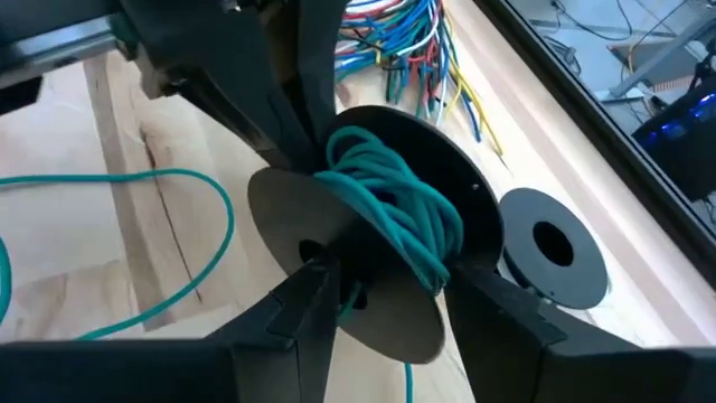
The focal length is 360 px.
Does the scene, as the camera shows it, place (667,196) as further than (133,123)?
Yes

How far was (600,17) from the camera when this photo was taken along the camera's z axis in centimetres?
296.2

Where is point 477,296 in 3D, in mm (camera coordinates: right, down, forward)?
(26, 21, 81)

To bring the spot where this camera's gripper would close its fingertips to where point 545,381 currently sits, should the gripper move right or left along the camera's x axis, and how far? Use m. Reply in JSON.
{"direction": "right", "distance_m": 0.019}

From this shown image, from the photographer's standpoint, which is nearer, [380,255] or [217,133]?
[380,255]

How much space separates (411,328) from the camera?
3.98 inches

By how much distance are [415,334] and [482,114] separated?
0.689 feet

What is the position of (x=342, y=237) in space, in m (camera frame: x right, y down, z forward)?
(-0.005, 0.009, 0.100)

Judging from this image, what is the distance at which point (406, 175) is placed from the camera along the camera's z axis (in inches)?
3.90

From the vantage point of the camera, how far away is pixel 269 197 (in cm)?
11.6

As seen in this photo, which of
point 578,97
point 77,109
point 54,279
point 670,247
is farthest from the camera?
point 578,97

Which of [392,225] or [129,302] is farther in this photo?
[129,302]

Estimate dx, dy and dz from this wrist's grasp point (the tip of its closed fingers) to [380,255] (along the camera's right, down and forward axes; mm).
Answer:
(-5, -5, -16)

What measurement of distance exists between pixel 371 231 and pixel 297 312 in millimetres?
31

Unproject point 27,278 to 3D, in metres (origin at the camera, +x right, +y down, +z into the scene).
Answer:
(-0.118, 0.027, 0.127)

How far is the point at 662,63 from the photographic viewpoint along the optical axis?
7.213 feet

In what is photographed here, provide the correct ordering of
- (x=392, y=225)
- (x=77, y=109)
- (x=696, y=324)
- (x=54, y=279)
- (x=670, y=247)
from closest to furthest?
1. (x=392, y=225)
2. (x=54, y=279)
3. (x=77, y=109)
4. (x=696, y=324)
5. (x=670, y=247)

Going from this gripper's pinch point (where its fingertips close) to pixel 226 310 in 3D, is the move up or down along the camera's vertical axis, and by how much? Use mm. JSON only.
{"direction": "down", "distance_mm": 25}

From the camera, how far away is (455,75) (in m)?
0.28

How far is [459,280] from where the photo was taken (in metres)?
0.09

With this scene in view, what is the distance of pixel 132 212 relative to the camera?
152mm

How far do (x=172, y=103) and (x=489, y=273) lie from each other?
0.578 ft

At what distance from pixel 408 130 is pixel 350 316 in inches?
2.41

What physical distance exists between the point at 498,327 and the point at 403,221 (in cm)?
3.6

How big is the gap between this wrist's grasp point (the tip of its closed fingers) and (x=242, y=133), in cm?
6.8

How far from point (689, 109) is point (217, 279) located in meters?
2.46

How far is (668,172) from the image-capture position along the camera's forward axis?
1908mm
